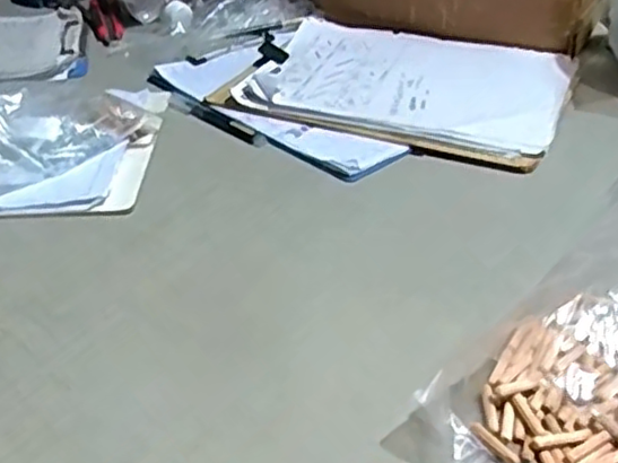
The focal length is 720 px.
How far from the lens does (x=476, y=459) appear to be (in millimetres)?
363

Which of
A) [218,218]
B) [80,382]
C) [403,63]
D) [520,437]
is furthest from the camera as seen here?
[403,63]

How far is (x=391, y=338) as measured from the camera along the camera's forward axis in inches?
17.65

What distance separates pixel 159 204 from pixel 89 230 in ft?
0.192

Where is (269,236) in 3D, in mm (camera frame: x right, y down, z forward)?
(-29, 4, 531)

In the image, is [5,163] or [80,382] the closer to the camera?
[80,382]

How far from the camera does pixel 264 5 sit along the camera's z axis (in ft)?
2.981

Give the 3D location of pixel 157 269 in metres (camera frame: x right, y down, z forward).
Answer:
(-0.106, 0.026, 0.504)

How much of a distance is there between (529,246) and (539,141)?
15.1 centimetres

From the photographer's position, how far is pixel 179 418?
0.397 meters

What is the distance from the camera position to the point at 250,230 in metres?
0.536

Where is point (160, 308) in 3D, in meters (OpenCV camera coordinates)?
(-0.097, 0.051, 0.474)

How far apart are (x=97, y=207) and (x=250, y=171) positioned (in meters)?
0.130

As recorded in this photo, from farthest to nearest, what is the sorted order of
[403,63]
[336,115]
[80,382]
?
[403,63]
[336,115]
[80,382]

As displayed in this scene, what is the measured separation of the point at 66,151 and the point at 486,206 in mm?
353

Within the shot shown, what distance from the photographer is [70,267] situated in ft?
1.664

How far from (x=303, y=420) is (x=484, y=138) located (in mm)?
347

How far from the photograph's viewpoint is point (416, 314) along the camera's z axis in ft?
1.530

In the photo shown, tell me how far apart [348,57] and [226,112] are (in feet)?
0.569

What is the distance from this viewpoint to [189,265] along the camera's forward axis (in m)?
0.507

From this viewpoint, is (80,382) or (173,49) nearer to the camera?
(80,382)

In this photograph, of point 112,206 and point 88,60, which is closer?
point 112,206

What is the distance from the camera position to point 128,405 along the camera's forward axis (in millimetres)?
406
